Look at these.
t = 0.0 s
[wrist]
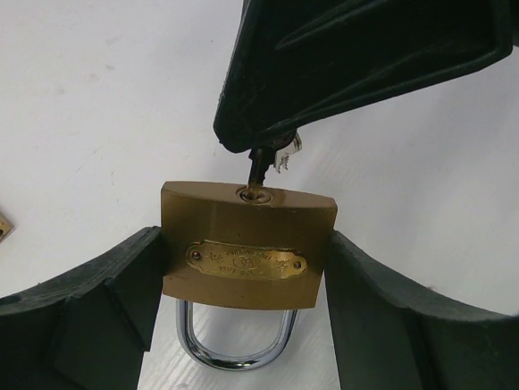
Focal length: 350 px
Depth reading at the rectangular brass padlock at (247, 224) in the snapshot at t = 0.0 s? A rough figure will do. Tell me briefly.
It's roughly 13 centimeters from the lens.
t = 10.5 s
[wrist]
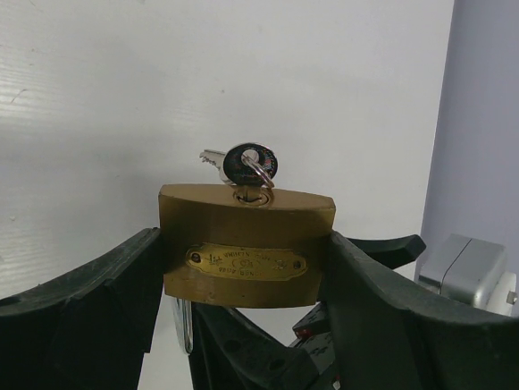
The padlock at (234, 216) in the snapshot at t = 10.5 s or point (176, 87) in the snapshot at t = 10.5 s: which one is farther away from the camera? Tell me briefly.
point (176, 87) in the snapshot at t = 10.5 s
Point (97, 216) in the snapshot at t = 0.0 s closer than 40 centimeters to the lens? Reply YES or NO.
YES
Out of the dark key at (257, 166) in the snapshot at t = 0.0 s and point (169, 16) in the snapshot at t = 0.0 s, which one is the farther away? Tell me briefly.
Point (169, 16) in the snapshot at t = 0.0 s, I'd say.
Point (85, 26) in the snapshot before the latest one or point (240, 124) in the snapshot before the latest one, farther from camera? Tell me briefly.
Point (85, 26) in the snapshot before the latest one is more distant.
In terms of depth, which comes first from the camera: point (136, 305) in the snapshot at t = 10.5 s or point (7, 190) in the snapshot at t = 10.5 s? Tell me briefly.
Point (136, 305) in the snapshot at t = 10.5 s.
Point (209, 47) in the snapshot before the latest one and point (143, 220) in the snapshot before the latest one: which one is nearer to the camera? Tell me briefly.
Point (143, 220) in the snapshot before the latest one is in front.
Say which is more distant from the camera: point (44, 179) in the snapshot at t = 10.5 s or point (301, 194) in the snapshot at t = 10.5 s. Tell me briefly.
That would be point (44, 179) in the snapshot at t = 10.5 s.
